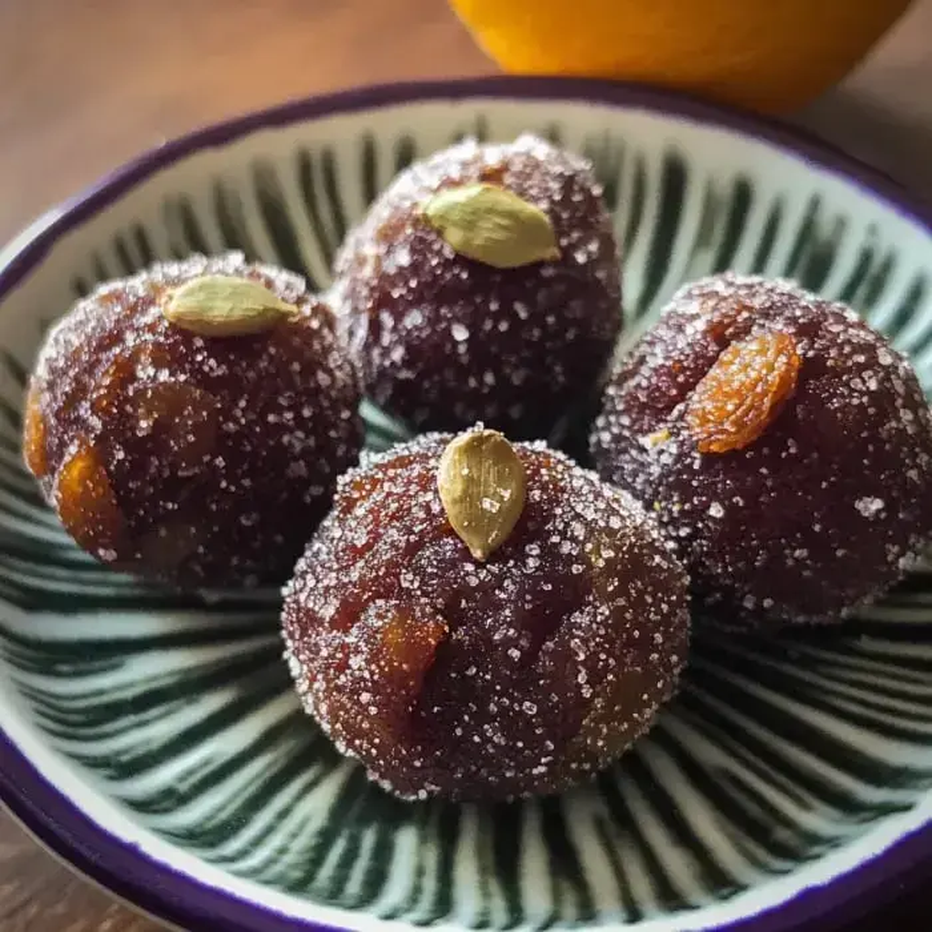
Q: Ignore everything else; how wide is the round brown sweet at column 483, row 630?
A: 3.6cm.
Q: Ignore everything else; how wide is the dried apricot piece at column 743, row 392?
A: 0.8cm.
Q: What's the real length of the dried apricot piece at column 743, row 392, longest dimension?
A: 1.4cm.
